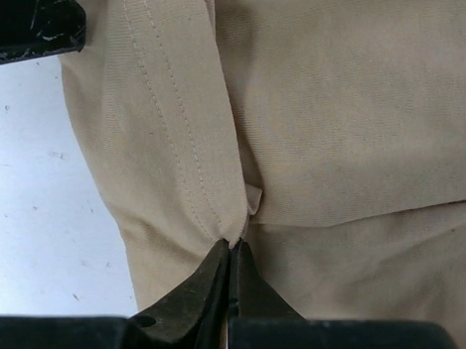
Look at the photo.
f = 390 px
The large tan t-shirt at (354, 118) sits 7 cm from the gripper's fingertips.
